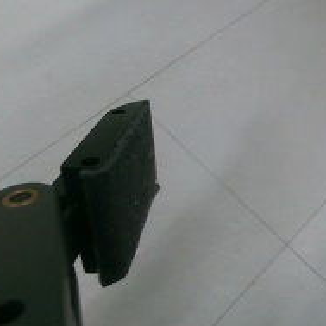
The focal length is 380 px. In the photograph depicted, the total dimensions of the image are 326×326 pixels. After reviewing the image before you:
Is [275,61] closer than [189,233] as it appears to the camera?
No

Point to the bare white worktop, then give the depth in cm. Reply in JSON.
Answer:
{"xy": [21, 54], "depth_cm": 18.0}

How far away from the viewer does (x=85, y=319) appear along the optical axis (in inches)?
5.08

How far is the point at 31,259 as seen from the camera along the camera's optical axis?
6.6cm

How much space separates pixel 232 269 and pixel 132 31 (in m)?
0.12

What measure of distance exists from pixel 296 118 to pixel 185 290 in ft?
0.29

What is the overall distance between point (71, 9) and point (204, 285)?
0.14 metres

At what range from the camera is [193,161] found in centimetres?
15.3

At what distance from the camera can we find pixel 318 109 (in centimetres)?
16.2

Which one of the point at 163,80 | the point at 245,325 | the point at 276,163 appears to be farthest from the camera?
the point at 163,80

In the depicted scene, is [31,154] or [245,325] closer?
[245,325]

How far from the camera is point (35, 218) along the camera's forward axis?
0.07m

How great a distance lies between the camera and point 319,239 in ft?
0.45

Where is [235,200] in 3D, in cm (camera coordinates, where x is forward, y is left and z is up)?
(14.5, -2.9, -1.5)

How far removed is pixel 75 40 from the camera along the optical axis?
18.3 centimetres

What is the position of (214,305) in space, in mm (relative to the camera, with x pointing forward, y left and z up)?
(128, -18, -50)

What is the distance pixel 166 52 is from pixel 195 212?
80mm

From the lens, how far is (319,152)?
15.2cm
